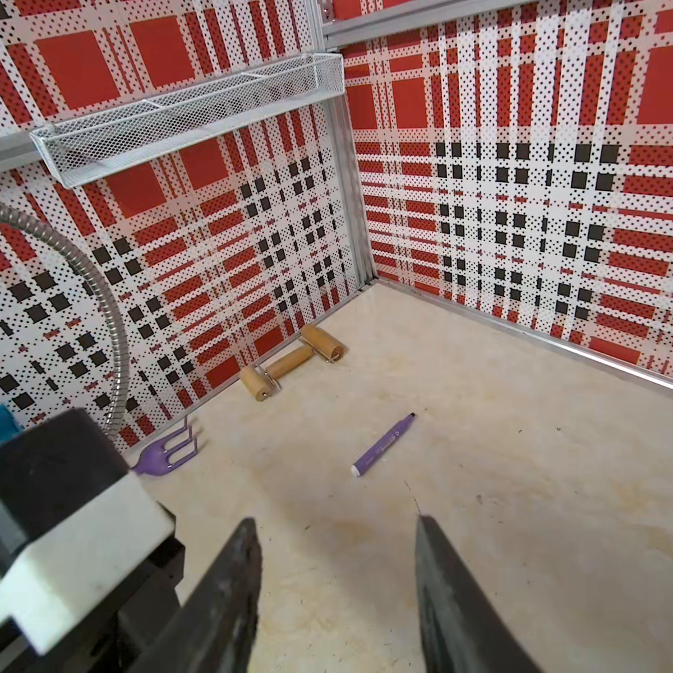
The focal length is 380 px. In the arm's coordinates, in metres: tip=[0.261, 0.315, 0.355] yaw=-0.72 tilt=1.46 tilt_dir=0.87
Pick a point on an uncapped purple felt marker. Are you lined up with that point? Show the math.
Uncapped purple felt marker: pixel (382, 446)
Going straight down, the gripper lands: below the picture
Gap right in the picture ≈ -0.001 m
Gap up in the picture ≈ 0.302 m
Picture right, in the arm's axes = (cos(yaw), sin(yaw)) = (cos(-0.72), sin(-0.72)) = (0.752, -0.659)
Picture up, in the arm's axes = (-sin(yaw), cos(yaw)) = (0.659, 0.752)
Move = gap right · picture right + gap up · picture up = -0.001 · (0.752, -0.659) + 0.302 · (0.659, 0.752) = (0.198, 0.228) m
Target = tip + move = (0.261, 0.315) + (0.198, 0.228) = (0.459, 0.543) m
Distance to move = √(0.198² + 0.228²) = 0.302 m
Lined up (within 0.02 m)? 0.302 ≥ 0.02, so no
